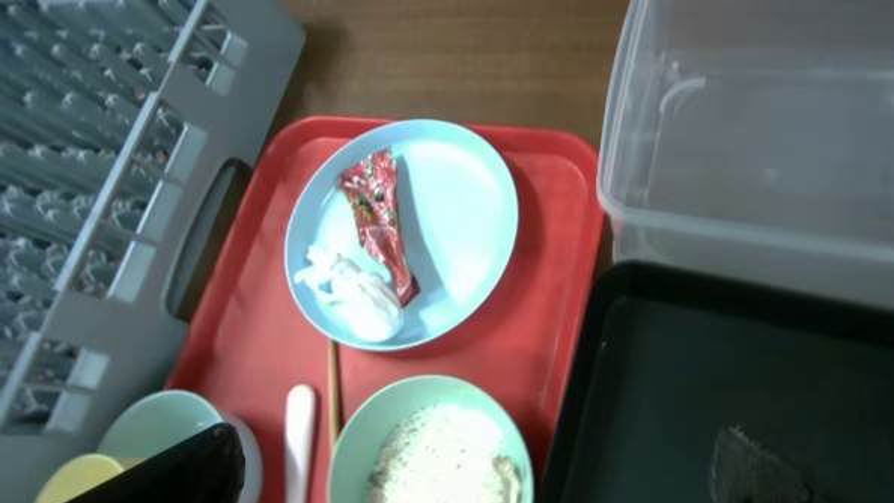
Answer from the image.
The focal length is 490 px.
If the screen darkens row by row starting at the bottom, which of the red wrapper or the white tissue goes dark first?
the white tissue

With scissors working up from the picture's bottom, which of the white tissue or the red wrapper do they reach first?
the white tissue

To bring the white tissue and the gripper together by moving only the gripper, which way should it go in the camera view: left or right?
left

